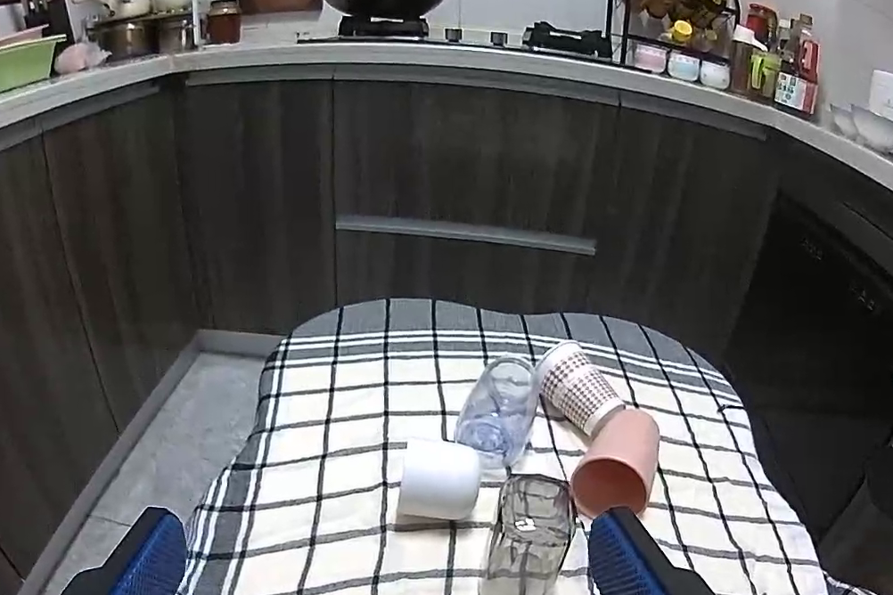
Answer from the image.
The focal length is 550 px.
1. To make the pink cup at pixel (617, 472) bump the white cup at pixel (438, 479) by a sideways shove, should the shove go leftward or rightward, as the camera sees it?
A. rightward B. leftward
B. leftward
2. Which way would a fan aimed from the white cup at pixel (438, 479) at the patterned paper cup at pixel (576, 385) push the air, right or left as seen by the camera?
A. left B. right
B. right
